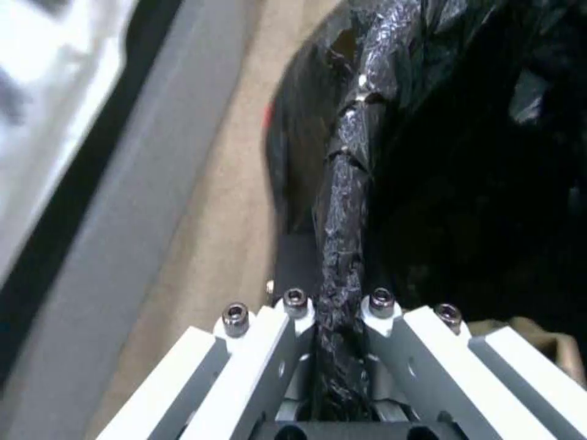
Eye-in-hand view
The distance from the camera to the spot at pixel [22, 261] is 0.295 m.
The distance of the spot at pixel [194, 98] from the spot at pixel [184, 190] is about 0.132 m.
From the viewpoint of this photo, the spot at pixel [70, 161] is 0.324 m away.
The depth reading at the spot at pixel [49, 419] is 0.377 m.
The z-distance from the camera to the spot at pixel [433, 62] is 0.127 m.
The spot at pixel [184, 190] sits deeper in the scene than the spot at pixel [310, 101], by 0.440 m.
